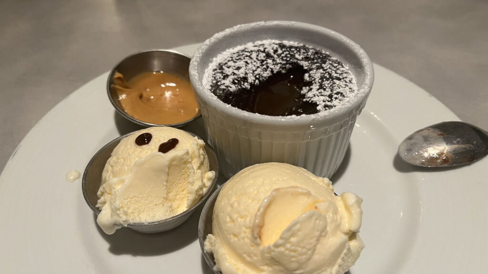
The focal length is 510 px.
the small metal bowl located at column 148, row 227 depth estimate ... 23.4 centimetres.
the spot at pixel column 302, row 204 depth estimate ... 21.1 centimetres.
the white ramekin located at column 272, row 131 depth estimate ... 23.3 centimetres.
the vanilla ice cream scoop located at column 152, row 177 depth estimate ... 23.2 centimetres.
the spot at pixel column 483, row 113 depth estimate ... 34.5 centimetres.
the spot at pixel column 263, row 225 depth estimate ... 20.6 centimetres.
